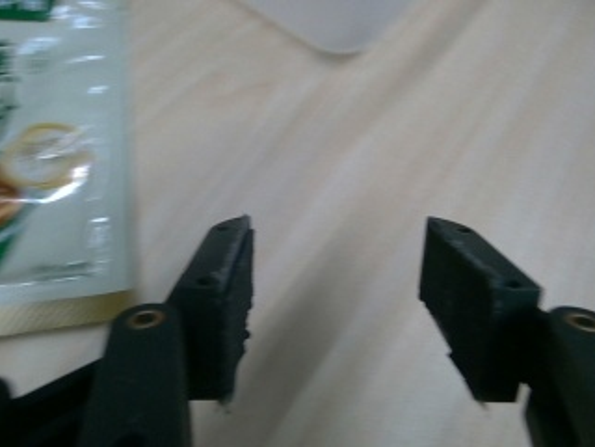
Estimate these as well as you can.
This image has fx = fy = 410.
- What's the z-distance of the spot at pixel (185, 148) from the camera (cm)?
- Roughly 16.6 cm
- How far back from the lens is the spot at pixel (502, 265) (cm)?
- Roughly 7.6 cm
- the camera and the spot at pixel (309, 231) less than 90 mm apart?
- No
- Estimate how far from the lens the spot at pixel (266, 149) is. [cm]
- Roughly 16.9 cm
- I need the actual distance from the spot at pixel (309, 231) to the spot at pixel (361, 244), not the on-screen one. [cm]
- Roughly 2.1 cm
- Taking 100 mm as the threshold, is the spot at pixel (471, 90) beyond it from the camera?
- Yes
